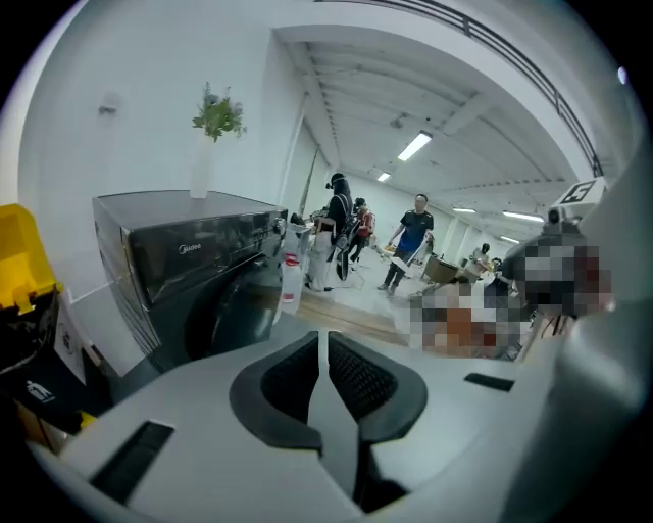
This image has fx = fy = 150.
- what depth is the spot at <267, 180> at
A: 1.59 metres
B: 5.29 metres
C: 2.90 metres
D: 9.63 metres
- A
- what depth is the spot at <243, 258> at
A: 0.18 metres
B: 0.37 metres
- B
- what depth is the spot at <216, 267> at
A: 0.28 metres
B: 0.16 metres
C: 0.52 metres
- A
